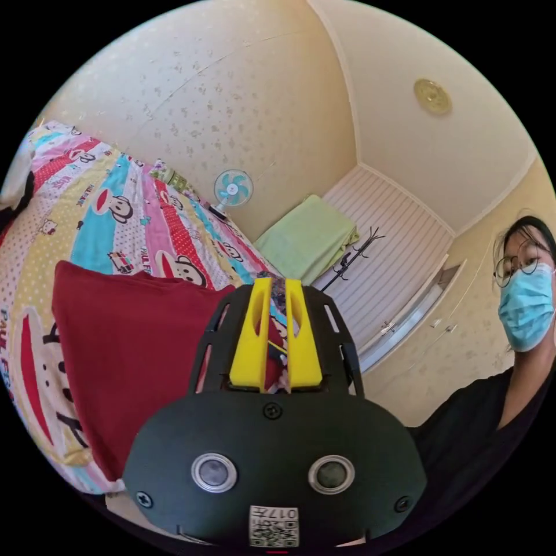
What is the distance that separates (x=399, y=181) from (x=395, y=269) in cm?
185.3

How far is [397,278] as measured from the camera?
2.41 m

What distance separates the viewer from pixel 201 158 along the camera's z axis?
4.199 ft

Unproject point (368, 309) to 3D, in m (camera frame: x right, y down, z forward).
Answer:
(1.471, 0.421, 2.533)

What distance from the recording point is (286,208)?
2.67 m

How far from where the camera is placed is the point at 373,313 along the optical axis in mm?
2493

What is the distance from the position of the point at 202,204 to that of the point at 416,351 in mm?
2616

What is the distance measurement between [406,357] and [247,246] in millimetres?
1904

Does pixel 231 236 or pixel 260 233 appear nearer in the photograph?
pixel 231 236

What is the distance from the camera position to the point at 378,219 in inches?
102.37

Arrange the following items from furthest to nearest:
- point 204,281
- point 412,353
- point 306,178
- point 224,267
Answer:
point 306,178
point 412,353
point 224,267
point 204,281

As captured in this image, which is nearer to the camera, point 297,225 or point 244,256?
point 244,256

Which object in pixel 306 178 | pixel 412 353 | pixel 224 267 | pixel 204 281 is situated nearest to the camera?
pixel 204 281

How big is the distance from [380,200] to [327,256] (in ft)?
5.58

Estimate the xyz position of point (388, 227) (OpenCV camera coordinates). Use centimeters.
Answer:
(197.0, -104.4, 253.0)

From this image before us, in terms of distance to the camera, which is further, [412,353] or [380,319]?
[380,319]

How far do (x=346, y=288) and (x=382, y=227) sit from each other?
1.33 m

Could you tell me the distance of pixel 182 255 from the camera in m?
0.60

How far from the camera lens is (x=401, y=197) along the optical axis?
97.42 inches

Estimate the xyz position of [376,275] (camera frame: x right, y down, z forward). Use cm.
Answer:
(163.0, -15.0, 253.7)

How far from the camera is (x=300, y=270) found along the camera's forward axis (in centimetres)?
255.0

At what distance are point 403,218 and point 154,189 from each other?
364.5 centimetres

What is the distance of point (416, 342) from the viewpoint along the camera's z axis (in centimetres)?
126.0
